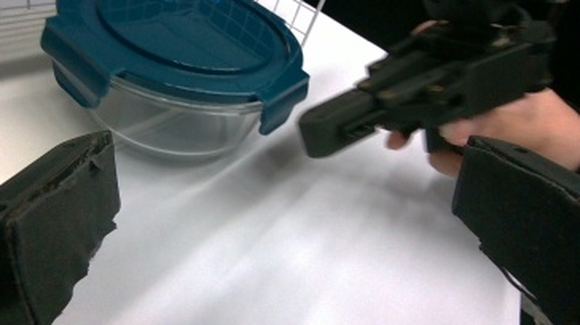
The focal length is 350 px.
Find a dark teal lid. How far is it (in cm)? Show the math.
Pixel: (150, 26)
Edges: (47, 26), (302, 64)
Apparent size = sqrt((302 - 47)^2 + (64 - 26)^2) = 258 px
Actual size: about 14.4 cm
Depth = focal length * actual size / apparent size = 350 * 14.4 / 258 = 19.5 cm
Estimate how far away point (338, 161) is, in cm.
29.2
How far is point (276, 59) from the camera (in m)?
0.221
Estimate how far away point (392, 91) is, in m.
0.179
